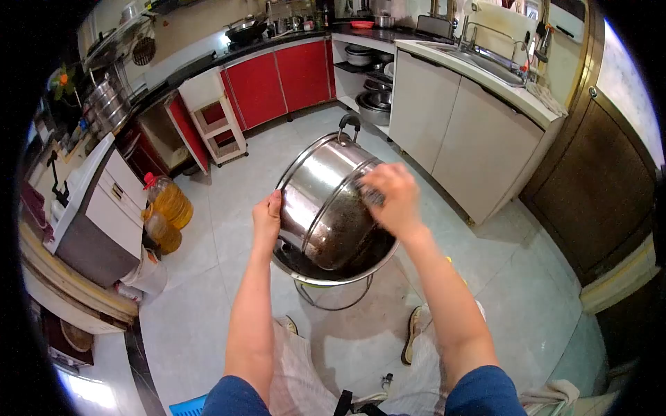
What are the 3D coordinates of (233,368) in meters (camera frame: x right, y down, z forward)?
(-0.178, 0.241, 0.242)

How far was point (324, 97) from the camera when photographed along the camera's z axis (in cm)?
157.8

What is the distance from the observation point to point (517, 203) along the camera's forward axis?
1071 mm

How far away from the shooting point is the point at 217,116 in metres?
1.107

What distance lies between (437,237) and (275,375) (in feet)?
3.004

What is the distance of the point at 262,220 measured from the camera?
0.396m

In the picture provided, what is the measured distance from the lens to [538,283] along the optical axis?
2.687 feet

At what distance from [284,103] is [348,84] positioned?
53.0cm

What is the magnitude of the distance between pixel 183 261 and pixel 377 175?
1218 mm

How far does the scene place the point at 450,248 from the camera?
938mm

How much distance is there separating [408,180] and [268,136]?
148.2 centimetres

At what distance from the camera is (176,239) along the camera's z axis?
1025 mm

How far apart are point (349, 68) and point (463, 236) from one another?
140.2 cm

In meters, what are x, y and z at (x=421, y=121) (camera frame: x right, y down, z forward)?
(0.391, -0.490, 0.963)

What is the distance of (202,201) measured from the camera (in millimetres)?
1200

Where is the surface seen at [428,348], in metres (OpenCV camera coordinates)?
(0.176, 0.277, 0.363)

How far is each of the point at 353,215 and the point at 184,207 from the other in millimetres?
1214

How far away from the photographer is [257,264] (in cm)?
36.7

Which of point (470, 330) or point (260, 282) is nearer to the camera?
point (470, 330)
